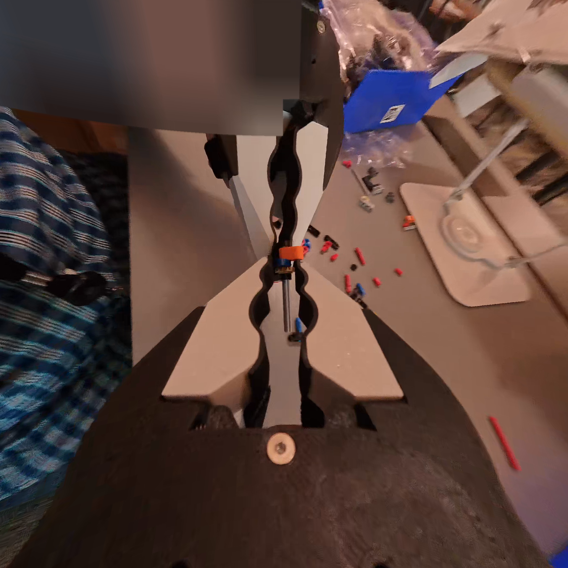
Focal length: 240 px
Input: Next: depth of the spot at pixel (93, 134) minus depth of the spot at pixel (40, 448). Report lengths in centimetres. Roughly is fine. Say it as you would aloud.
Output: Thirty-six centimetres
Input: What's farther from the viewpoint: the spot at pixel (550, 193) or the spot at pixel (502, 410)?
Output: The spot at pixel (550, 193)
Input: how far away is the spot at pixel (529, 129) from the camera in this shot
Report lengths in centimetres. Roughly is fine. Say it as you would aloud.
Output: Two hundred seventy-six centimetres
